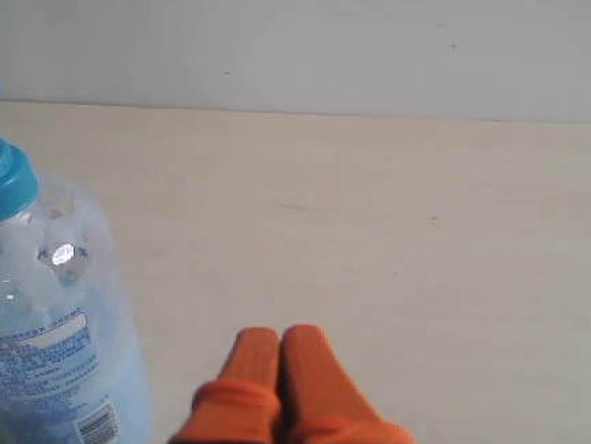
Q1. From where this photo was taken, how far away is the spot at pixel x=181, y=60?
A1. Roughly 64.0 cm

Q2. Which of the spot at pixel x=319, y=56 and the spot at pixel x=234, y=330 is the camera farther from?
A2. The spot at pixel x=319, y=56

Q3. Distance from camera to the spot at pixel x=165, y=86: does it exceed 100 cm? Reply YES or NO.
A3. NO

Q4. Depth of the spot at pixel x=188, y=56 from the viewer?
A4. Roughly 63.7 cm

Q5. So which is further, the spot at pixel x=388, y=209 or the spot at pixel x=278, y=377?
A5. The spot at pixel x=388, y=209

